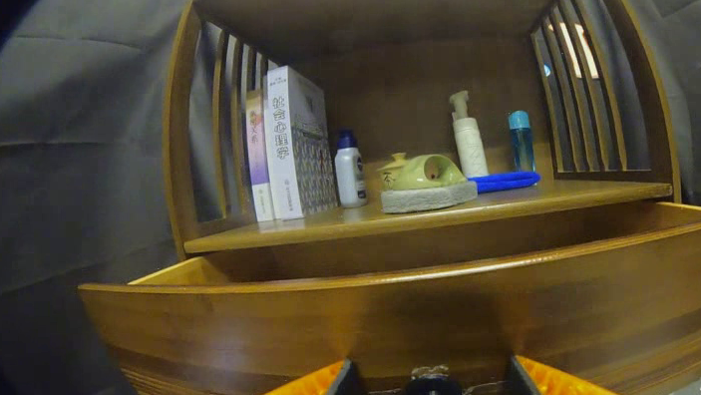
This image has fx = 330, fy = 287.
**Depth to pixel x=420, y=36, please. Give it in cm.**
Approximately 57.3cm.

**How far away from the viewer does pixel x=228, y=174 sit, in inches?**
17.7in, roughly.

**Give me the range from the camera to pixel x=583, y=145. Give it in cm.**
Somewhere near 40.2cm.

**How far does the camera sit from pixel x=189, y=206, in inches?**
I'd estimate 13.7in.

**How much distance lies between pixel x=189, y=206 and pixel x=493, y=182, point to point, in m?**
That's roughly 0.393m.

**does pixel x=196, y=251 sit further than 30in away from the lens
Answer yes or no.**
no

